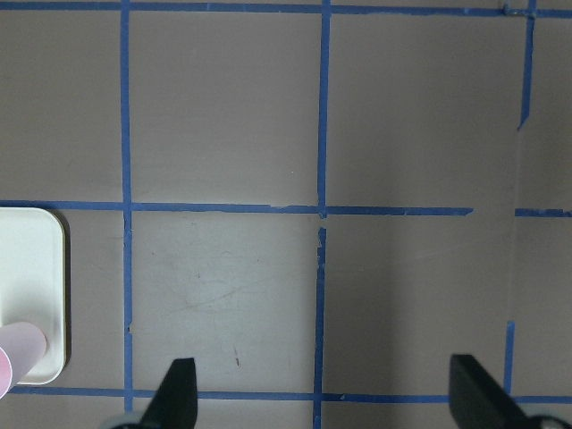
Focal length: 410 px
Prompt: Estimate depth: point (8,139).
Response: About 508 mm.

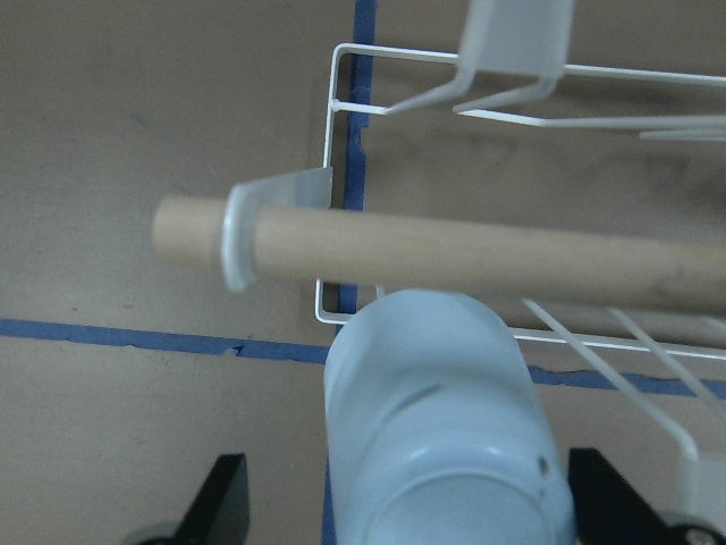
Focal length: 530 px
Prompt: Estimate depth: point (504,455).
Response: About 119 mm.

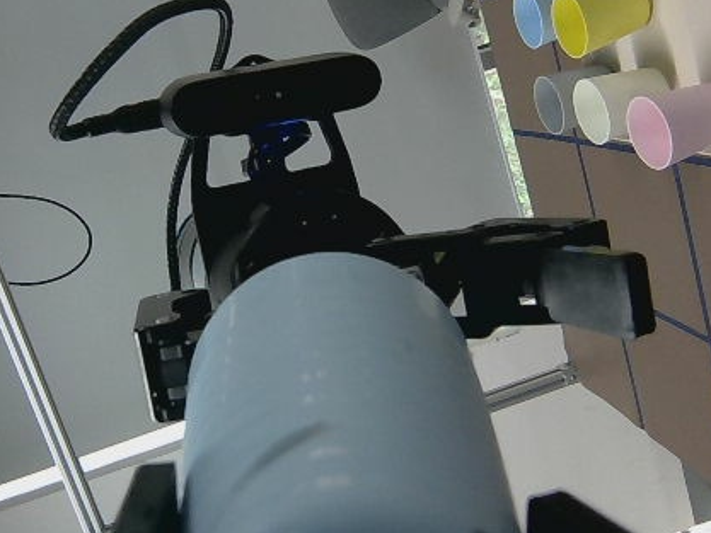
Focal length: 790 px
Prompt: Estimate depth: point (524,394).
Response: About 1593 mm.

